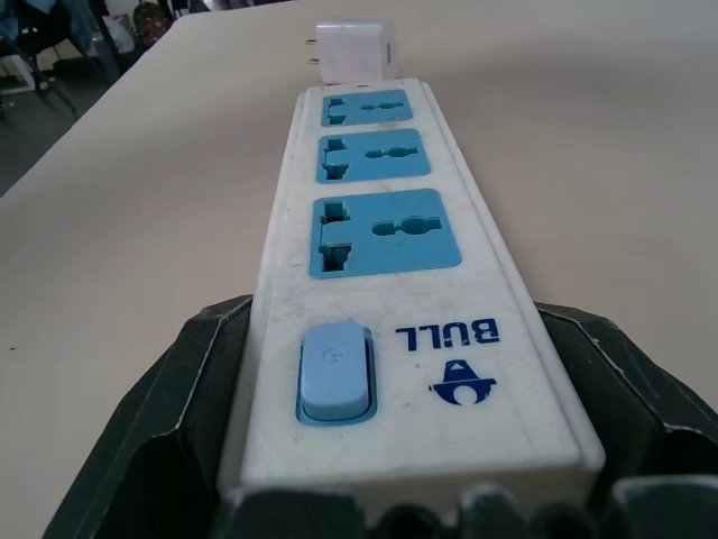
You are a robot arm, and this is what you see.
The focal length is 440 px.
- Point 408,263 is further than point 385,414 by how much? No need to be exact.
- 1 inch
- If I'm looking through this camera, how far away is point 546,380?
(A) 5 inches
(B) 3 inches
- B
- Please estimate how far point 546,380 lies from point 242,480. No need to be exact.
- 2 inches
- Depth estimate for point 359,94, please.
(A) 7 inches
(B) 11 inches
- A
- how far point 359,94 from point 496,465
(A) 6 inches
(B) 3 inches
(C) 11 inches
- A
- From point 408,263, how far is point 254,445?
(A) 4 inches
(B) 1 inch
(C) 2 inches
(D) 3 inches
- C
